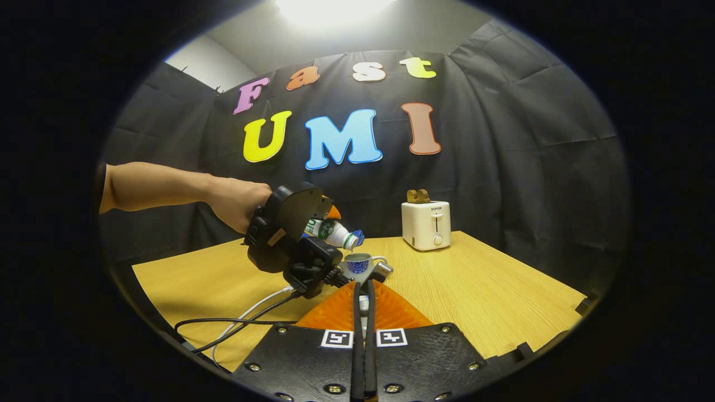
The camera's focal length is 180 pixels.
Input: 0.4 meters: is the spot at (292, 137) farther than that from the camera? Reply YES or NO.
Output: YES
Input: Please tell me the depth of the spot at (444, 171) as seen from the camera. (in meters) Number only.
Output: 0.73
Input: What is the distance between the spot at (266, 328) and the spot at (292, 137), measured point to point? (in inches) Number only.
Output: 34
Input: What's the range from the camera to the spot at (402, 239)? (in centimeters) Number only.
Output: 70
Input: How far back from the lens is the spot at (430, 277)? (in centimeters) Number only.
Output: 34
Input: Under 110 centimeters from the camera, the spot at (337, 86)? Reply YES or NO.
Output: YES
